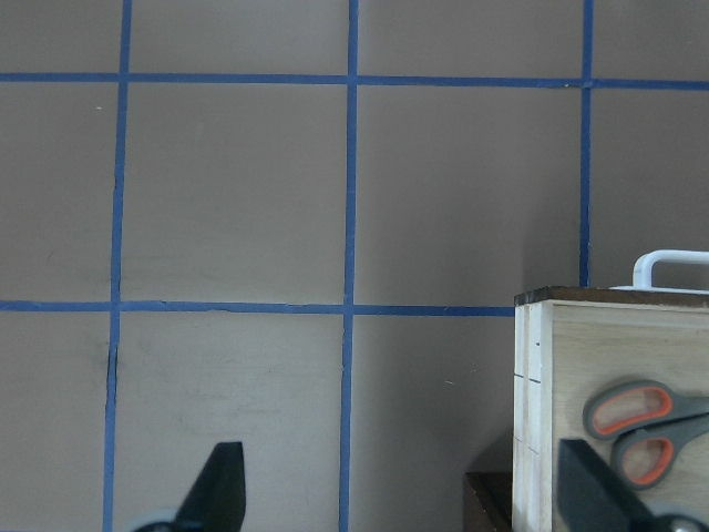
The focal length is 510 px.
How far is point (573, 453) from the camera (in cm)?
13.5
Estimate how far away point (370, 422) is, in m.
0.523
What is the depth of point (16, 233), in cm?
53.6
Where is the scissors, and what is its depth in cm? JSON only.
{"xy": [654, 420], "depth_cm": 39.3}
